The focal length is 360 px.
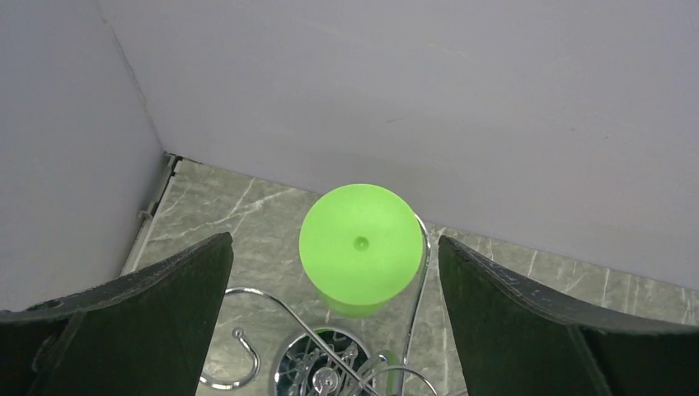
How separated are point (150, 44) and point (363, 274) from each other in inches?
13.85

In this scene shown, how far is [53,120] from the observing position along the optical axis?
324 millimetres

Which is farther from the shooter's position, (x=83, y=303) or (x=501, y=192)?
(x=501, y=192)

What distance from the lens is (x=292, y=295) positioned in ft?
1.714

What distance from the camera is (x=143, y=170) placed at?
0.525 m

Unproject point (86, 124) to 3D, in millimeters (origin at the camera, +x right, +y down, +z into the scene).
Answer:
(-278, -80, 372)

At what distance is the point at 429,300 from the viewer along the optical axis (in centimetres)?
56.3

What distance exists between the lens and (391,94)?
38.1 centimetres

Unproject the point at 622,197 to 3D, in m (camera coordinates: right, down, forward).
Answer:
(0.360, -0.004, 0.462)

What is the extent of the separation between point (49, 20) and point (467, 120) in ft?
1.308

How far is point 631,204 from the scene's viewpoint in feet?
1.553

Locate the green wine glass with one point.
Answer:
(363, 247)

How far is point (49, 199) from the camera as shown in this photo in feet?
1.125

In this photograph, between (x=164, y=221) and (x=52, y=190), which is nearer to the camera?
(x=52, y=190)

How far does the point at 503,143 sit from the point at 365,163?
0.181m

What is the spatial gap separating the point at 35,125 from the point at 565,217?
64.7 cm

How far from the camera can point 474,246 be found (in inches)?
24.24

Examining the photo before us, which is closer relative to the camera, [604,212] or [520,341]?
[520,341]
